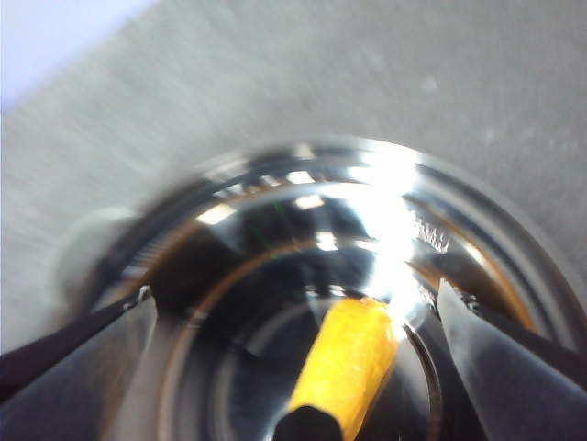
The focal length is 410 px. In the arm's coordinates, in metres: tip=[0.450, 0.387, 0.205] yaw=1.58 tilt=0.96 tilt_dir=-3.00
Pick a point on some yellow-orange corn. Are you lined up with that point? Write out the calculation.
Yellow-orange corn: pixel (348, 358)
Going straight down, the gripper lands at: (330, 368)
Error right in the image ~ 0.009 m
Error up in the image ~ 0.004 m
Image right, in the arm's axes = (cos(yaw), sin(yaw)) = (cos(1.58), sin(1.58)) = (-0.009, 1.000)
Image up, in the arm's axes = (-sin(yaw), cos(yaw)) = (-1.000, -0.009)
Move = error right * image right + error up * image up = 0.009 * (-0.009, 1.000) + 0.004 * (-1.000, -0.009) = (-0.004, 0.009) m
Target = tip + move = (0.450, 0.387) + (-0.004, 0.009) = (0.446, 0.396) m
Distance to move = sqrt((-0.004)**2 + 0.009**2) = 0.010 m
Lined up (within 0.02 m)? 0.010 < 0.02, so yes
